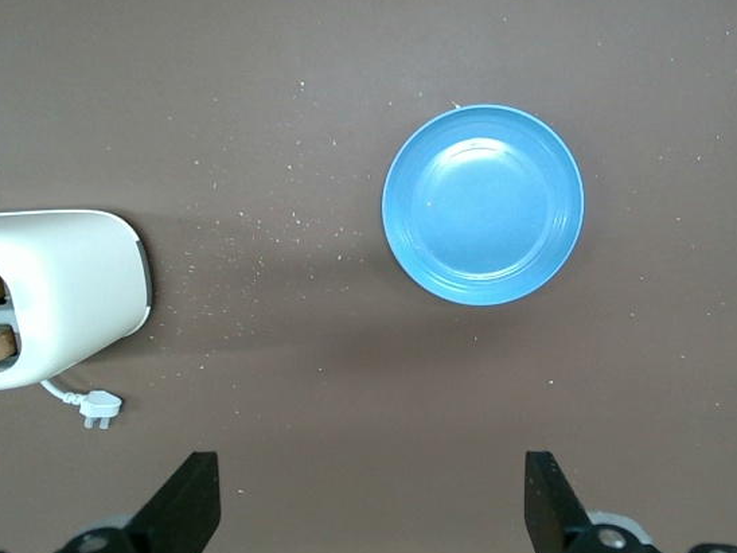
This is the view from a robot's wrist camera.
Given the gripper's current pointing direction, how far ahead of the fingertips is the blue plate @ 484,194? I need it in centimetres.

Approximately 37.5 cm.

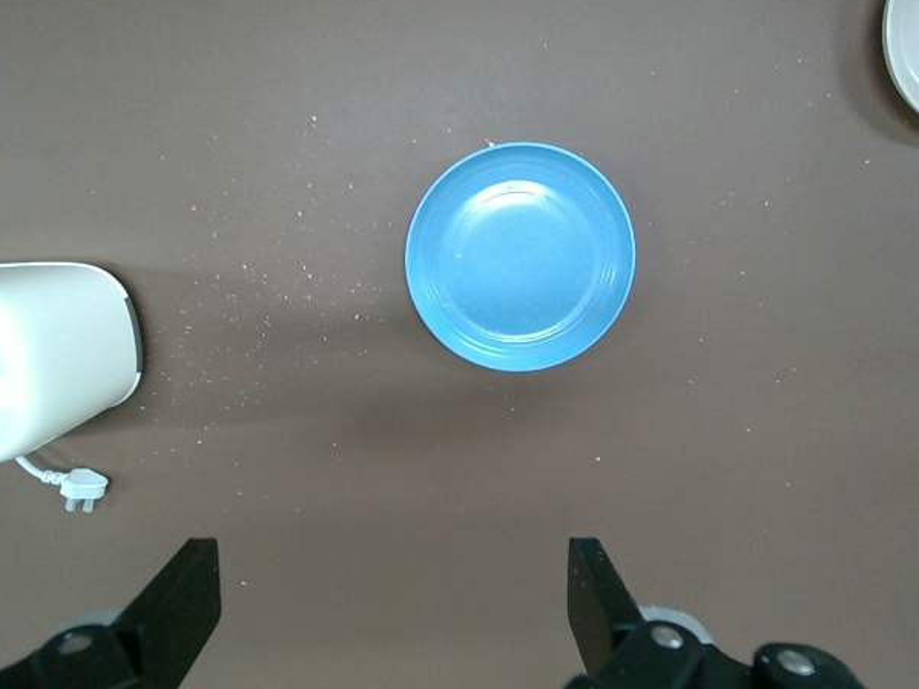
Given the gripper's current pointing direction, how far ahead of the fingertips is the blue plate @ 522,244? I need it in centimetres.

Approximately 37.5 cm.

